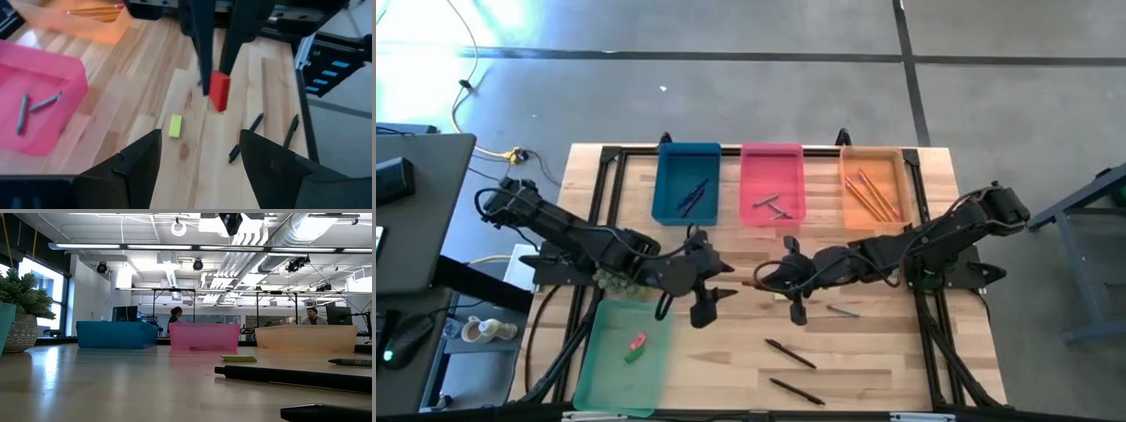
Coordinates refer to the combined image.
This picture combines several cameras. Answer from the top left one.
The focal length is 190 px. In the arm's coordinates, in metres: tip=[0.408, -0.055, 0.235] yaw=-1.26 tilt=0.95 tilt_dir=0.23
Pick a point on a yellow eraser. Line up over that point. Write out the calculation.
Yellow eraser: at (175, 125)
Spot straight below the gripper: (177, 200)
Error right in the image ≈ -0.008 m
Error up in the image ≈ 0.136 m
Image right, in the arm's axes = (cos(yaw), sin(yaw)) = (cos(-1.26), sin(-1.26)) = (0.306, -0.952)
Image up, in the arm's axes = (-sin(yaw), cos(yaw)) = (0.952, 0.306)
Move = error right * image right + error up * image up = -0.008 * (0.306, -0.952) + 0.136 * (0.952, 0.306) = (0.127, 0.049) m
Goal = tip + move = (0.408, -0.055) + (0.127, 0.049) = (0.535, -0.006) m
Length of the move = sqrt(0.127^2 + 0.049^2) = 0.136 m
Already lined up (within 0.02 m)? 0.136 >= 0.02, so no
